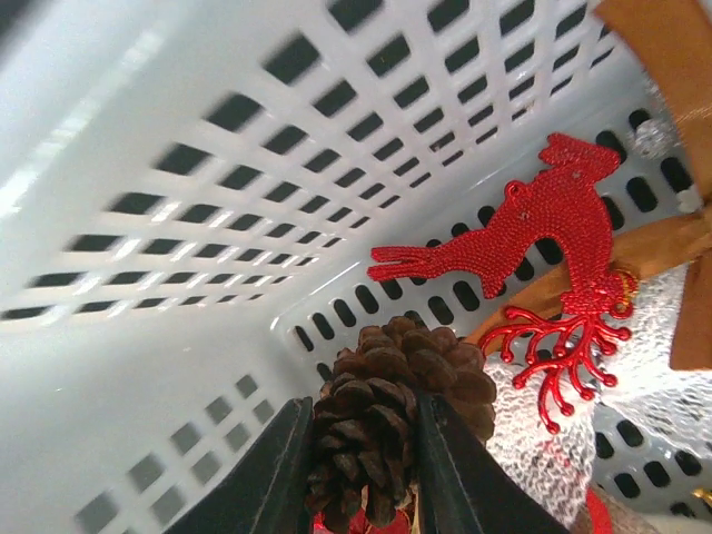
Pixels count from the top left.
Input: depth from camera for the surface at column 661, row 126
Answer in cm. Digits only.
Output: 11.0
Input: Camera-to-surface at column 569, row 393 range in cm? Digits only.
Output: 12.1
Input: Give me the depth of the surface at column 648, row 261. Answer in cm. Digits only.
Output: 11.2
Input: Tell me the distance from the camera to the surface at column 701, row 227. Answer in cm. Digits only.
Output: 10.2
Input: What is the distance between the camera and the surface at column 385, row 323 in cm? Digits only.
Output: 14.6
